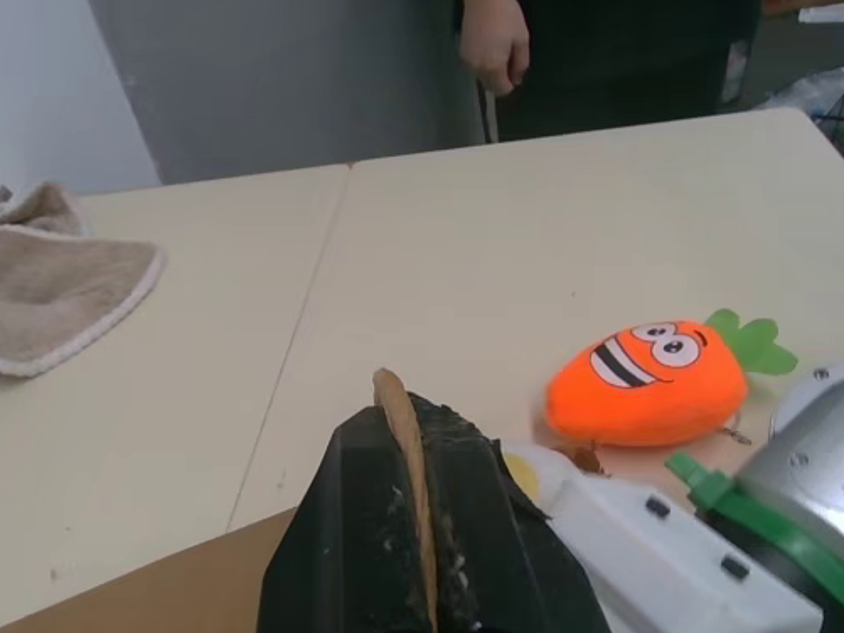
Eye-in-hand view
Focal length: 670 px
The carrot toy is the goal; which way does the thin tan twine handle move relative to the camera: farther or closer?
farther
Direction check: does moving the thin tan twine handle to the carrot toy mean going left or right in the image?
right
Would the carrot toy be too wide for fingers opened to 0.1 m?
No
